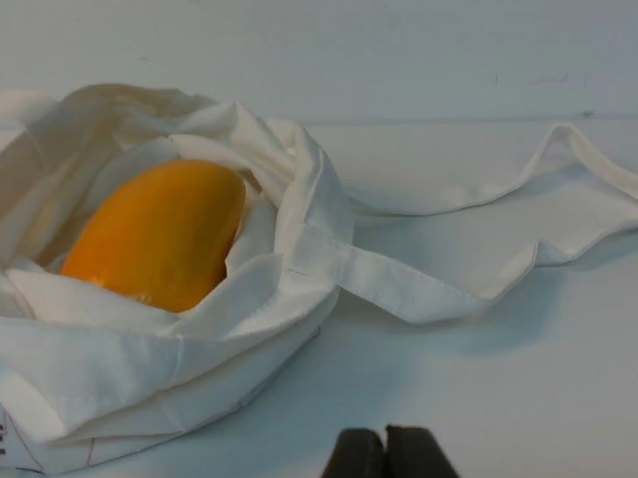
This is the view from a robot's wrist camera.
Prompt: In terms of depth, which comes first from the camera: the white cloth bag @ column 133, row 364 or the spot at column 4, row 239?
Response: I'd say the white cloth bag @ column 133, row 364.

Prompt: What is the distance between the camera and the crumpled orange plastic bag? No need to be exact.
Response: There isn't a crumpled orange plastic bag in this view.

Prompt: The orange-yellow oblong fruit or the spot at column 136, row 305, farther from camera?
Response: It would be the orange-yellow oblong fruit.

